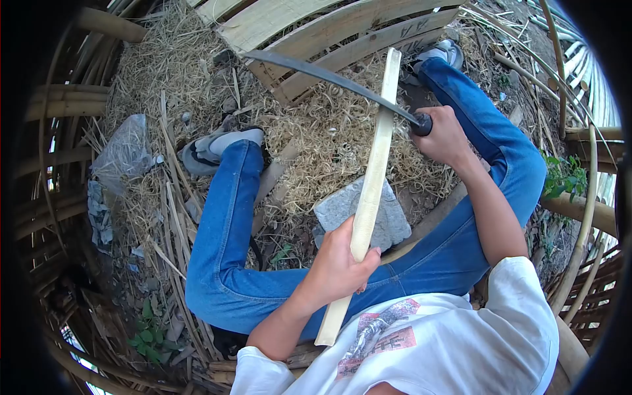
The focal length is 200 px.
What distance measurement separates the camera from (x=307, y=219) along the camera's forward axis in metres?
0.59

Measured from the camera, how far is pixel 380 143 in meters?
0.26

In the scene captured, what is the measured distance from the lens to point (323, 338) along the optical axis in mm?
262

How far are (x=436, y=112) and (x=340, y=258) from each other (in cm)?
25.4

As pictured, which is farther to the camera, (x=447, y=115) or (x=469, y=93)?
(x=469, y=93)

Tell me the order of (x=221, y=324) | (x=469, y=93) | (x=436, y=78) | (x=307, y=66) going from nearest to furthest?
1. (x=307, y=66)
2. (x=221, y=324)
3. (x=469, y=93)
4. (x=436, y=78)

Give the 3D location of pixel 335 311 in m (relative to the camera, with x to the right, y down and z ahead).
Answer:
(0.020, 0.155, 0.262)

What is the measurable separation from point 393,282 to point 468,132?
39.8cm

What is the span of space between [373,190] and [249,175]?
0.32 m

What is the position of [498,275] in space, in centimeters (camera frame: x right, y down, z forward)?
(27.5, 11.0, 20.7)

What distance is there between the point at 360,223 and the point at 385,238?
0.26 m

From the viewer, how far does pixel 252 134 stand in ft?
1.66

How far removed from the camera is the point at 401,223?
19.09 inches

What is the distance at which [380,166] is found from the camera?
0.872ft

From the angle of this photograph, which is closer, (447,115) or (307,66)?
(307,66)

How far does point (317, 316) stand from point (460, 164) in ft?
1.09

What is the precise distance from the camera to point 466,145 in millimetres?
252

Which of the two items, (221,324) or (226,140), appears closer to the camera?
(221,324)

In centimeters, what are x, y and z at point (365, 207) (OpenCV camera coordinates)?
(5.8, 0.4, 26.3)

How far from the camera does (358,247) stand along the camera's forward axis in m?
0.26

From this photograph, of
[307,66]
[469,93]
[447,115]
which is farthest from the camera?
[469,93]

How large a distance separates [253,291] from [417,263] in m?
0.32

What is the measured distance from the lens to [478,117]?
1.085ft
